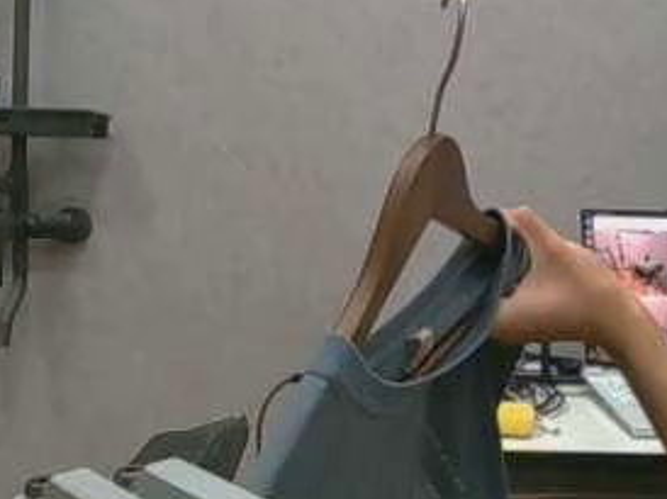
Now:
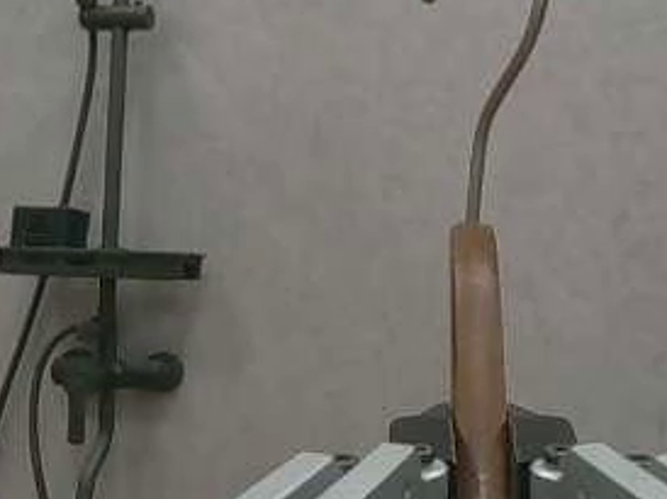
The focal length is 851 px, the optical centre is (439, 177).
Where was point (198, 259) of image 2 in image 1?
[105, 119]
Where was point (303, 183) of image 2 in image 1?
[202, 51]
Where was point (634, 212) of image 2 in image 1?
[496, 78]
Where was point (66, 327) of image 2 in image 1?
out of view
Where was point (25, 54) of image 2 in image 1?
out of view
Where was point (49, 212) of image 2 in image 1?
out of view
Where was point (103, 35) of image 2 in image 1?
out of view
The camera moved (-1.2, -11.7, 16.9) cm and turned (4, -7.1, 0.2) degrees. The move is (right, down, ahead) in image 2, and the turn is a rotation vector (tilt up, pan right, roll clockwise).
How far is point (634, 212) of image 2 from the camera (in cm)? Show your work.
In image 1: (496, 78)
Lens distortion: small
With the camera's turn undone = (496, 78) rotated by (-4, 7.1, -0.2) degrees = (603, 136)
Disparity in y = 136 − 212 = -76 px
Pixels from centre = 136 − 177 = -41 px
Depth = (focal length × move down − pixels from centre × move ahead) / disparity = (851 × (-11.7) − (-41) × 16.9) / (-76) = (-9956.7 − (-692.9)) / (-76) = -9263.8 / (-76) = 121.9 cm
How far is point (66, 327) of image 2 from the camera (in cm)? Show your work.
In image 1: out of view, so can't triangulate
Depth by eye ≈ 128.3 cm
